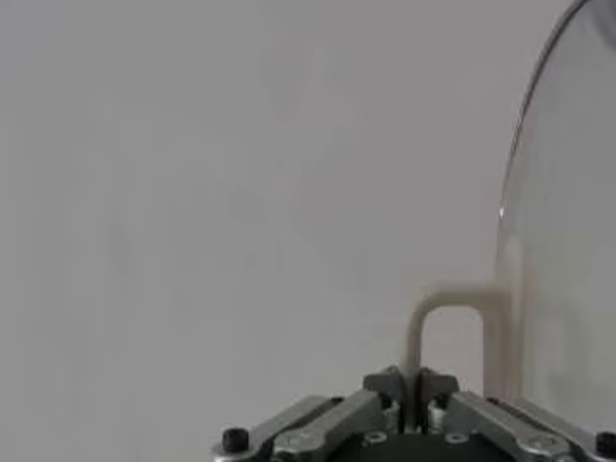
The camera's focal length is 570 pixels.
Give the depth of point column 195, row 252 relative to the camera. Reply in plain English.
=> Its depth is about 0.563 m.
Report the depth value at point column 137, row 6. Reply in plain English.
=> The depth is 0.575 m.
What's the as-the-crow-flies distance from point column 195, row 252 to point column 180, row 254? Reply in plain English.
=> Around 0.016 m.
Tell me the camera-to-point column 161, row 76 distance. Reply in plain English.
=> 0.570 m from the camera.
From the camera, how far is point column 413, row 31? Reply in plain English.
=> 0.519 m from the camera.
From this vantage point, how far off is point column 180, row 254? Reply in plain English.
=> 0.567 m from the camera.
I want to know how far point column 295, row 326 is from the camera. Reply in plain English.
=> Maybe 0.544 m.
